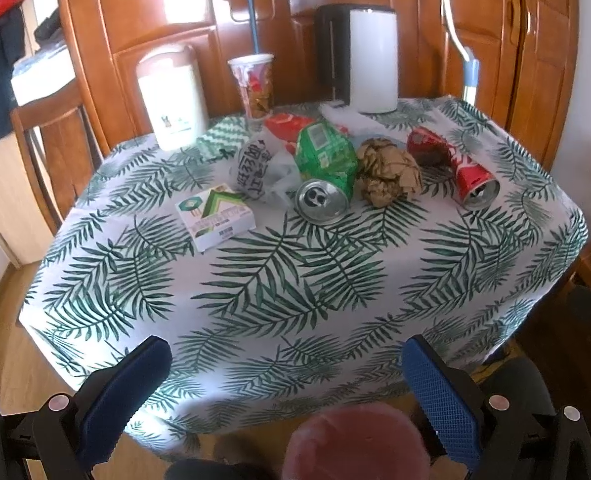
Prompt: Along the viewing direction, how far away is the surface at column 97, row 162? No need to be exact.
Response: approximately 797 mm

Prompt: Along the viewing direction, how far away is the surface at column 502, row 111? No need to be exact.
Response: approximately 766 mm

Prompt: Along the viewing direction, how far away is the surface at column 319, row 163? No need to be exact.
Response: approximately 362 mm

